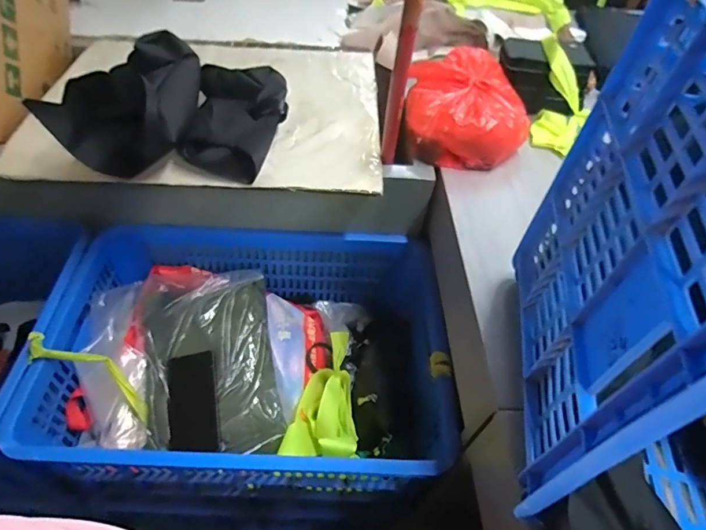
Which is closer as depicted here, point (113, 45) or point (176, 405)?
point (176, 405)

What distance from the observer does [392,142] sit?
69.1 centimetres

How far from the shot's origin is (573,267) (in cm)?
41.0

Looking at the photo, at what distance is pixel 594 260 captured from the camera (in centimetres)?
37.8

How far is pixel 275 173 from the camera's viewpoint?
671 millimetres

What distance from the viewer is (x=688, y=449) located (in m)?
0.434

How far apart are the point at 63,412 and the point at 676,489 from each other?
0.788 m

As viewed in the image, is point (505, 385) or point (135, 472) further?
point (135, 472)

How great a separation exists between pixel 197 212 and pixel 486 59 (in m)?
0.611

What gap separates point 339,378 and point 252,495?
0.778ft

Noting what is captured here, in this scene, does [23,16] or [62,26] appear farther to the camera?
[62,26]

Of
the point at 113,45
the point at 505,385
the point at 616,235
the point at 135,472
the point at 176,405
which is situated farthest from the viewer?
the point at 113,45

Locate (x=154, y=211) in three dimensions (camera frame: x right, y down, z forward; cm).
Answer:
(-38.6, -10.3, 83.0)

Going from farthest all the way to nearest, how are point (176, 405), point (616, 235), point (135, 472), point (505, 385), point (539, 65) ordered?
1. point (539, 65)
2. point (176, 405)
3. point (135, 472)
4. point (505, 385)
5. point (616, 235)

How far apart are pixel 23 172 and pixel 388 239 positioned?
0.597 meters

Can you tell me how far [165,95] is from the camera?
2.067ft

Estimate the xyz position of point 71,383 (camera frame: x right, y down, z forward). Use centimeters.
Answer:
(-44.2, 18.6, 66.7)

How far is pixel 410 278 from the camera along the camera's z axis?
840 mm

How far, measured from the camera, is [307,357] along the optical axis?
2.710ft

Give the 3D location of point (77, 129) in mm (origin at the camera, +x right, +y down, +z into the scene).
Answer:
(-377, -184, 581)

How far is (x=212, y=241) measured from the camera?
808 millimetres

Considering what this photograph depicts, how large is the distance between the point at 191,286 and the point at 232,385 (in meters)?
0.204

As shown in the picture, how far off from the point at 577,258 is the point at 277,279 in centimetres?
60.5
